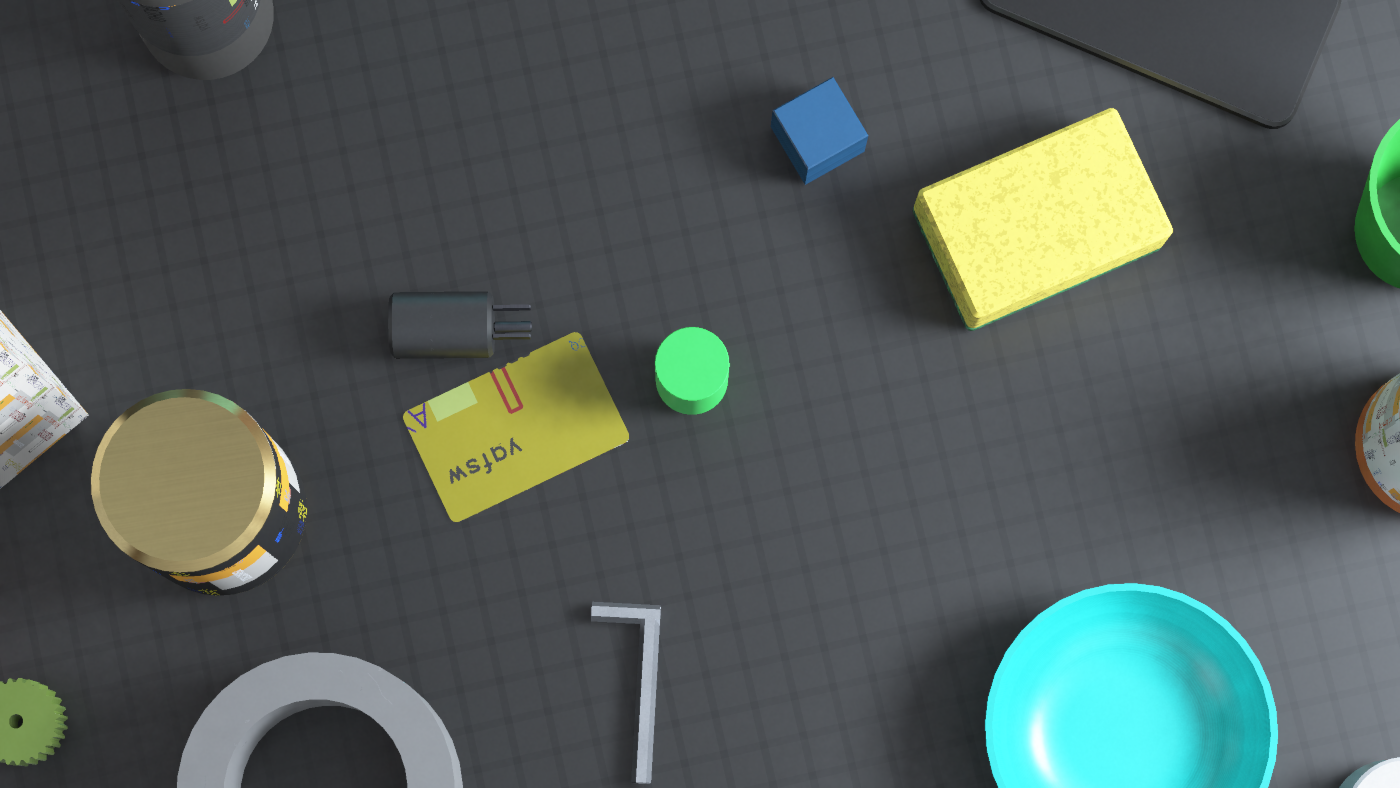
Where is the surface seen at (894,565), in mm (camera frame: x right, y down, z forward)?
(84, 74, 1322)

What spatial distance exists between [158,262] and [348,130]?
0.10m

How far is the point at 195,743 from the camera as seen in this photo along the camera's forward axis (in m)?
1.26

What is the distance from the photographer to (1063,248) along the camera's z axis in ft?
4.29

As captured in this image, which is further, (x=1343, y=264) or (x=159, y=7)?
(x=1343, y=264)

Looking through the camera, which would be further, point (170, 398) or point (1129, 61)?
point (1129, 61)

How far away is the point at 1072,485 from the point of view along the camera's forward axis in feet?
4.36

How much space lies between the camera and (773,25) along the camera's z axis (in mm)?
1359

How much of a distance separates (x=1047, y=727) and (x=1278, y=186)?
0.859 ft

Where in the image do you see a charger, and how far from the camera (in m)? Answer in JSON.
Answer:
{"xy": [449, 324], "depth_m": 1.308}

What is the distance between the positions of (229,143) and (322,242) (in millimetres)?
61

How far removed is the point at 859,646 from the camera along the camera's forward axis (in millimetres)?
1316

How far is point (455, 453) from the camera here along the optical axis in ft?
4.36

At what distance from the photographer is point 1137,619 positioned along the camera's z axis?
130.5 cm

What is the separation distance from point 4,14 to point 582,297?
28.8cm

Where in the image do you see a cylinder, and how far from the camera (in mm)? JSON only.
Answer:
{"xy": [691, 370], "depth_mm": 1294}

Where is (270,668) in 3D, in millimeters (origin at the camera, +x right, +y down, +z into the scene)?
(-178, 114, 1265)

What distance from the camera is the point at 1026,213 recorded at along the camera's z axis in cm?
131.0

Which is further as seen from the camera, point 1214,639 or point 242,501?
point 1214,639
